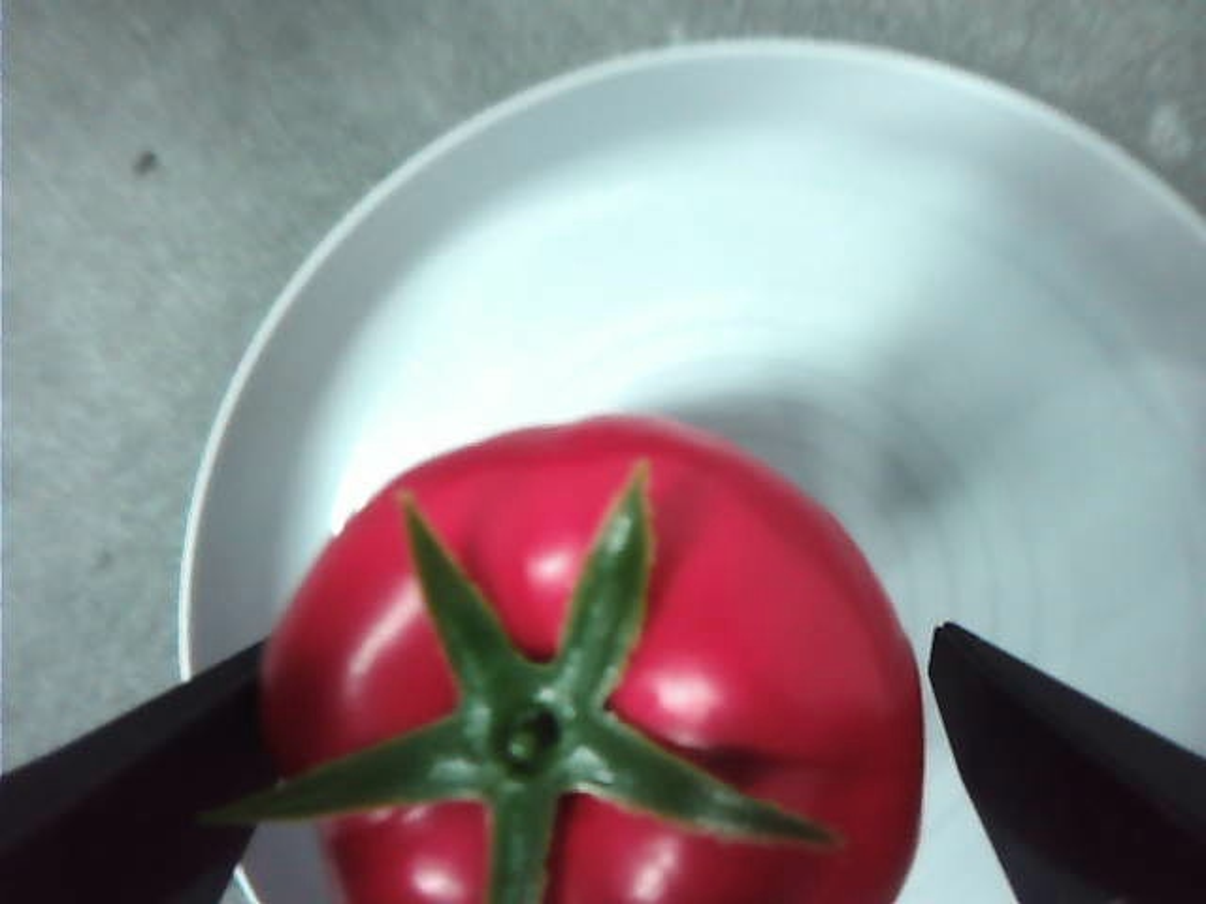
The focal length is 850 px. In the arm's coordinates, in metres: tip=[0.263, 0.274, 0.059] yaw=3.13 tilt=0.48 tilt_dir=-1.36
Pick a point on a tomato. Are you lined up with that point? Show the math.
Tomato: pixel (764, 669)
Where the gripper would land: (624, 653)
Error right in the image ≈ 0.018 m
Error up in the image ≈ 0.004 m
Image right, in the arm's axes = (cos(yaw), sin(yaw)) = (cos(3.13), sin(3.13)) = (-1.000, 0.012)
Image up, in the arm's axes = (-sin(yaw), cos(yaw)) = (-0.012, -1.000)
Move = error right × image right + error up × image up = 0.018 × (-1.000, 0.012) + 0.004 × (-0.012, -1.000) = (-0.018, -0.004) m
New position = tip + move = (0.263, 0.274) + (-0.018, -0.004) = (0.245, 0.270) m
Distance to move = √((-0.018)² + (-0.004)²) = 0.018 m
Lined up (within 0.02 m)? 0.018 < 0.02, so yes
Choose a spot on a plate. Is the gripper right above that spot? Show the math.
Plate: pixel (860, 262)
Where the gripper would land: (624, 653)
Error right in the image ≈ 0.038 m
Error up in the image ≈ 0.064 m
Image right, in the arm's axes = (cos(yaw), sin(yaw)) = (cos(3.13), sin(3.13)) = (-1.000, 0.012)
Image up, in the arm's axes = (-sin(yaw), cos(yaw)) = (-0.012, -1.000)
Move = error right × image right + error up × image up = 0.038 × (-1.000, 0.012) + 0.064 × (-0.012, -1.000) = (-0.039, -0.064) m
New position = tip + move = (0.263, 0.274) + (-0.039, -0.064) = (0.224, 0.210) m
Distance to move = √((-0.039)² + (-0.064)²) = 0.075 m
Lined up (within 0.02 m)? 0.075 ≥ 0.02, so no
